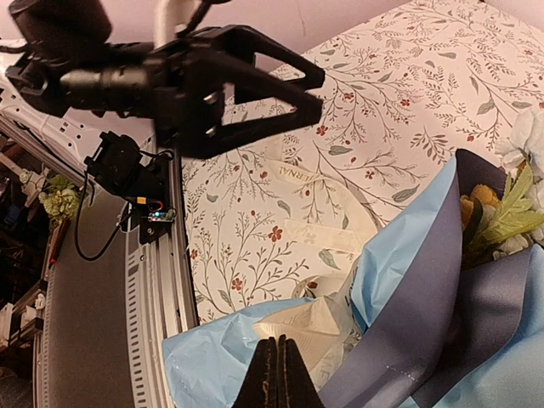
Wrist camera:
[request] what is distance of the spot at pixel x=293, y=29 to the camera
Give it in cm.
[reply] 55.8cm.
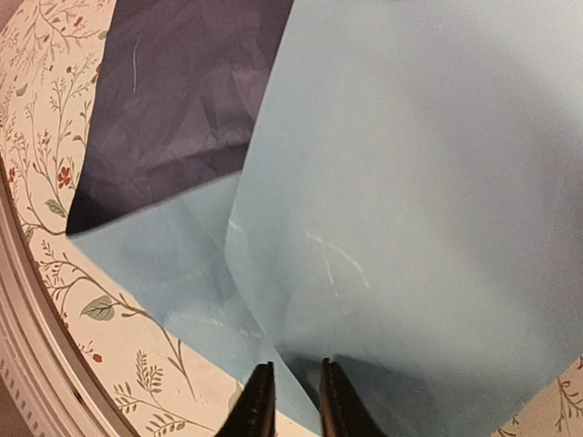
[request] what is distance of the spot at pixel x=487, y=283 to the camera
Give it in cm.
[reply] 8.0cm.
